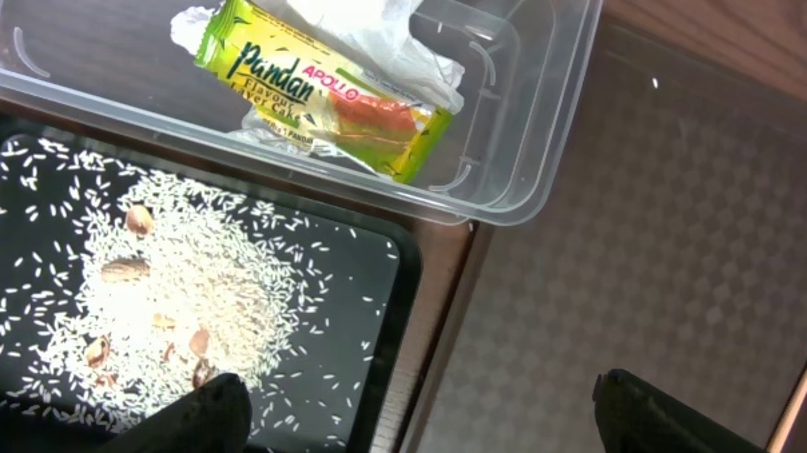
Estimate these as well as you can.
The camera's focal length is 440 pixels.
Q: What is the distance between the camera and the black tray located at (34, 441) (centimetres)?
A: Approx. 26.7 centimeters
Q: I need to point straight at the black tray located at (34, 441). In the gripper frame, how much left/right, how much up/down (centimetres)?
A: Left 23.8 centimeters; down 15.7 centimeters
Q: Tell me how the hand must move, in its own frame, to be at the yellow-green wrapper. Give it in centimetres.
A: Left 5.7 centimeters; up 3.7 centimeters; forward 18.6 centimeters
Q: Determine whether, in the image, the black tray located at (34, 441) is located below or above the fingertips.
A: Below
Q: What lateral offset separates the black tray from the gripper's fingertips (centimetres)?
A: Left 23.8 centimeters
